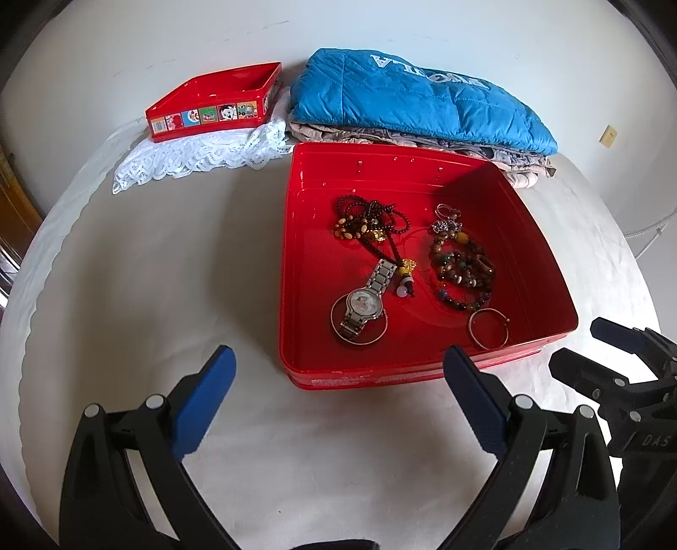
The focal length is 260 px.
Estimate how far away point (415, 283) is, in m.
0.245
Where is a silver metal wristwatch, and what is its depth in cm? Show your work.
Location: (363, 302)
Edge pixels: (357, 288), (382, 313)
Span in the image = √((382 - 357)² + (313 - 288)²) = 35 px
True span ≈ 3.0 cm
Depth = focal length · true span / span in the image = 260 · 3.0 / 35 = 22.3 cm
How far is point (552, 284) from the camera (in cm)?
19.3
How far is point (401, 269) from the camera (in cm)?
23.9
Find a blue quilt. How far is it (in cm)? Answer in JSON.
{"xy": [370, 88], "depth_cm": 30.0}
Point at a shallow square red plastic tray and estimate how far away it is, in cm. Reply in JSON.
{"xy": [323, 268], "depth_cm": 24.6}
